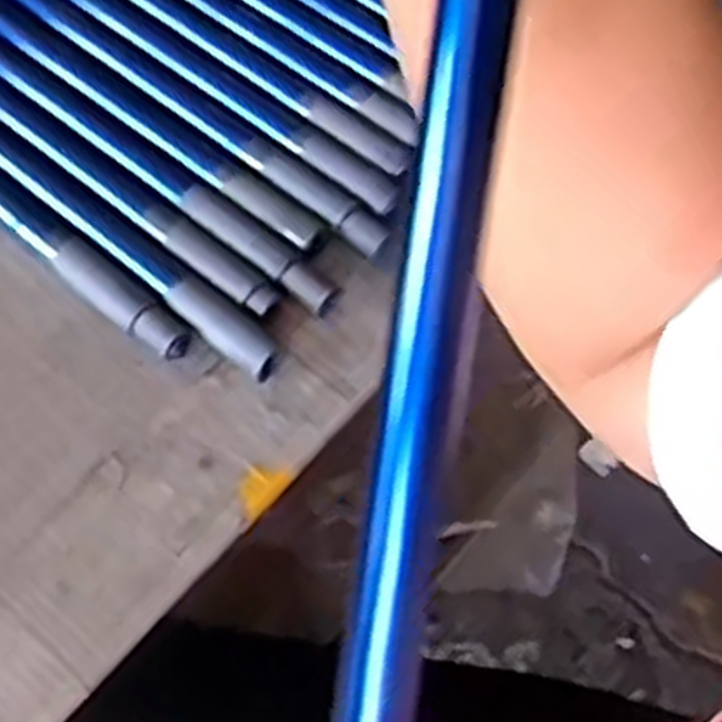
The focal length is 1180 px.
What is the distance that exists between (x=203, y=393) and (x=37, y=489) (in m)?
0.063

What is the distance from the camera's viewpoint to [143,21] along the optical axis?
0.482 metres

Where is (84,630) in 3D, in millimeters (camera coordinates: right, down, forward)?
(-86, 82, 373)

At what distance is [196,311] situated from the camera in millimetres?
413

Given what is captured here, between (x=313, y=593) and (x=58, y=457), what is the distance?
0.621 metres

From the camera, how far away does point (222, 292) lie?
1.364 ft

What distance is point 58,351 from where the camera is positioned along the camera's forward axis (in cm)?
41.7

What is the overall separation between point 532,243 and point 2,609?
7.98 inches

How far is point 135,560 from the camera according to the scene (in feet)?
1.261

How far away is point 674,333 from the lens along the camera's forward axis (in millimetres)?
324

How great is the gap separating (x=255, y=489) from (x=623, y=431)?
0.120m

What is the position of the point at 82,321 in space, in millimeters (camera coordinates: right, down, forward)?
(-100, -14, 421)

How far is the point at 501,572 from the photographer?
1.067 meters

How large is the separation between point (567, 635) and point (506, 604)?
0.202ft

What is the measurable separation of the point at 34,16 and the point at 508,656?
2.782ft

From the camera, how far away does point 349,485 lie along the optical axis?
97.6 centimetres

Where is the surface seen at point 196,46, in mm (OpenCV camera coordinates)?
(-68, -130, 475)

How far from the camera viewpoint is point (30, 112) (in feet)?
1.498
